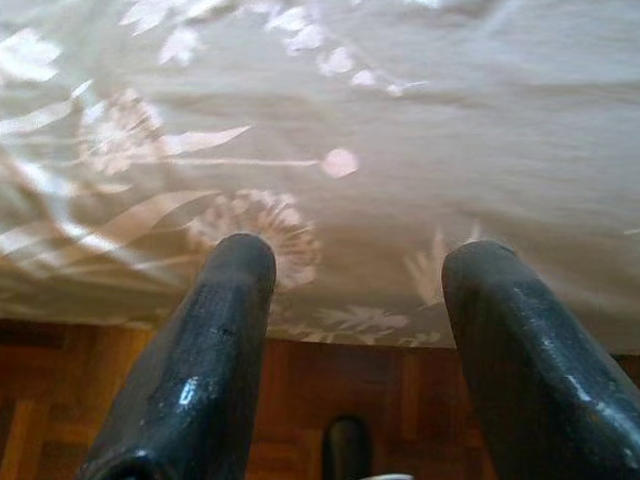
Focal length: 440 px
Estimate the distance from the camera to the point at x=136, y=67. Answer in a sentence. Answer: It's roughly 287mm from the lens.
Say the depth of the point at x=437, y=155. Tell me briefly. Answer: Close to 272mm.
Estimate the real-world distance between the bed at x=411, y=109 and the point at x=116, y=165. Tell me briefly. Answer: About 196mm apart.
